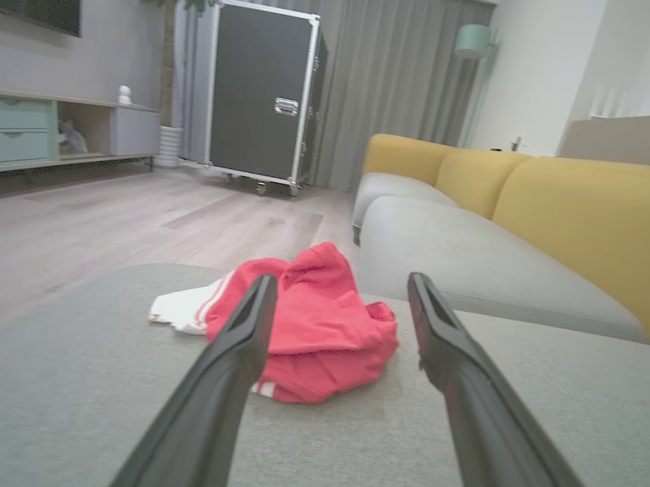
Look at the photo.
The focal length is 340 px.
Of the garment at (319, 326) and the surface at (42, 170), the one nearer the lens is the garment at (319, 326).
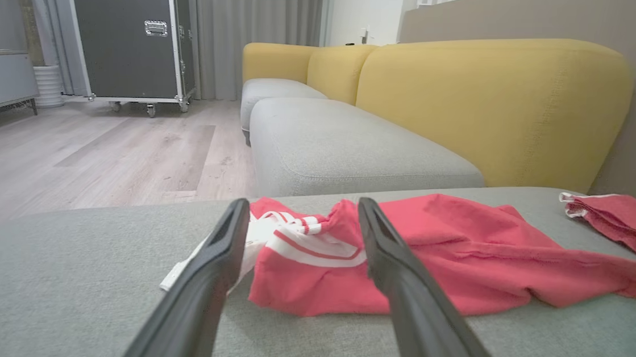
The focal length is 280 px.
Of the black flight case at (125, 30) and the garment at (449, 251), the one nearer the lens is the garment.
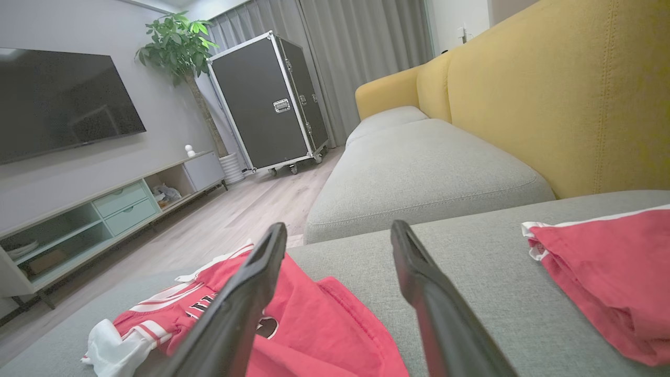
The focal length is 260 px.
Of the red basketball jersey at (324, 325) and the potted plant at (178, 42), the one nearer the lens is the red basketball jersey.
